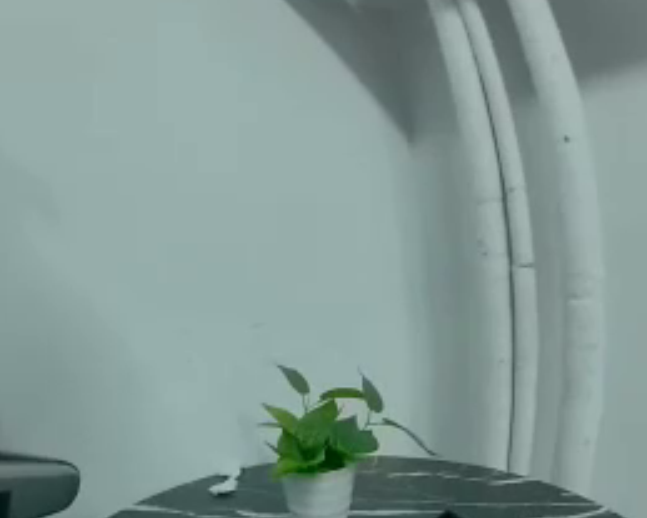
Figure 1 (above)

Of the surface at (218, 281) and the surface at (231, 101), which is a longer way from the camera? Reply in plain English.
The surface at (231, 101) is the farther one.
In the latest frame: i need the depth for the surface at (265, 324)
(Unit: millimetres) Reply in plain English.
Its depth is about 773 mm.
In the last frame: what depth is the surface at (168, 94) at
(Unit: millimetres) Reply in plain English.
Maybe 740 mm.
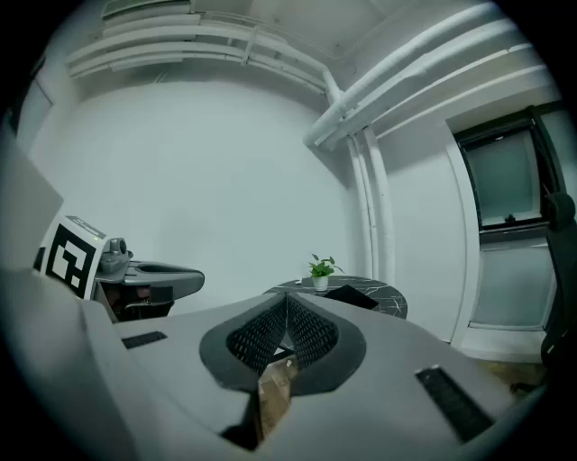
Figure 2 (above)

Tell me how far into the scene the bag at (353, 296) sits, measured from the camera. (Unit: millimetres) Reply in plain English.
558 mm from the camera.
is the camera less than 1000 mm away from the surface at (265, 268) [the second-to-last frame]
Yes
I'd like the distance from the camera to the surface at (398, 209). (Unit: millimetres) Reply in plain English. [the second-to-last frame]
Its depth is about 1152 mm.
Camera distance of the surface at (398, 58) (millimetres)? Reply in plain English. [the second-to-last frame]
Estimated at 1314 mm.
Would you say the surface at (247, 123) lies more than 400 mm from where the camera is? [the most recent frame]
Yes
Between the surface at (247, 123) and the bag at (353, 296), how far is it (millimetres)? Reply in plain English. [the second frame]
Around 1411 mm, point to point.
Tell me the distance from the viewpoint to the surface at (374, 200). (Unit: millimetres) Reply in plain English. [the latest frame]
That's 1001 mm.
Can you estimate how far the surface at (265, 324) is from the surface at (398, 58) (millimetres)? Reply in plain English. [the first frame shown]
They're about 1036 mm apart.
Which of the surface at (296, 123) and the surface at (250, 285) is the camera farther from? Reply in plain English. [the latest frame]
The surface at (296, 123) is farther.
